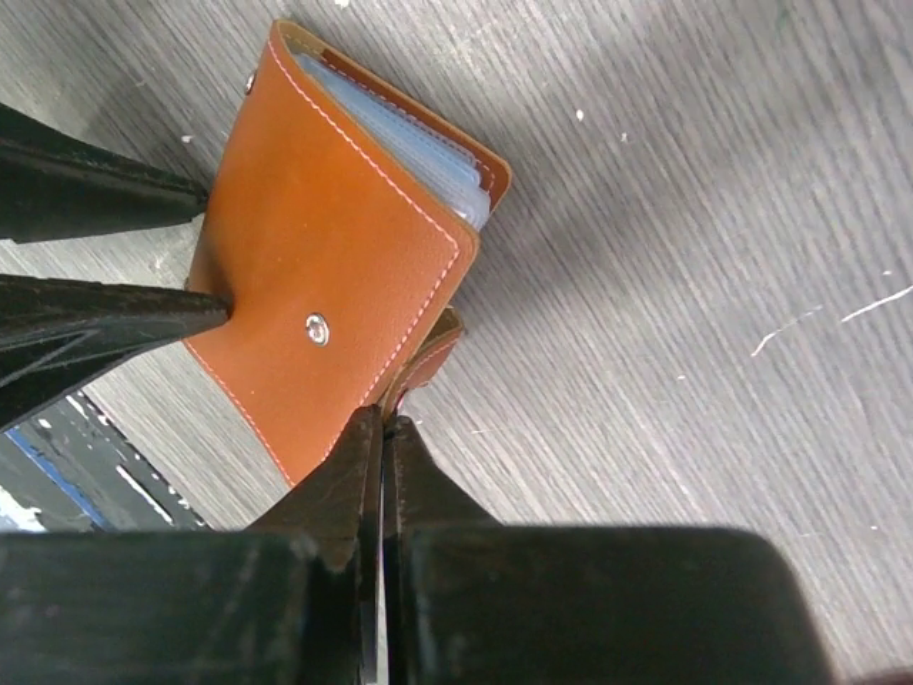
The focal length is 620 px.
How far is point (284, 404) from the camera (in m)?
0.175
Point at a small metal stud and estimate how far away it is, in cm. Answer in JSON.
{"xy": [317, 327], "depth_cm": 15.7}
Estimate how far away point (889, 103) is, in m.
0.127
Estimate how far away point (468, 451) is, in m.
0.214
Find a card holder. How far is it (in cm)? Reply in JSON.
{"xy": [338, 241], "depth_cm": 14.4}
